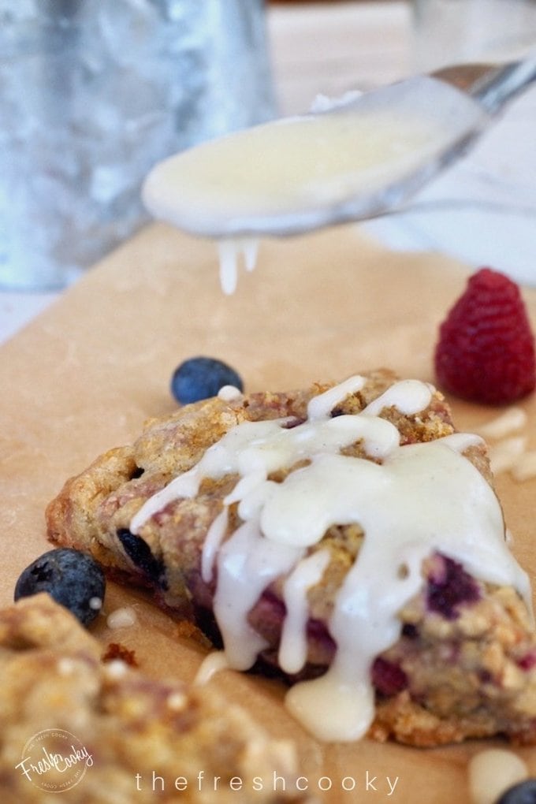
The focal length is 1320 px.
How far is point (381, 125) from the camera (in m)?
0.24
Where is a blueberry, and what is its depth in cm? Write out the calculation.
Pixel: (66, 581)
Edges: (25, 569), (104, 594)
Span in the image = √((104 - 25)² + (594 - 569)²) = 83 px
True span ≈ 1.4 cm
Distance from the camera = focal length × true span / span in the image = 1320 × 1.4 / 83 = 22.3 cm
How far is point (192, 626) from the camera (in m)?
0.23
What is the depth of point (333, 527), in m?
0.21
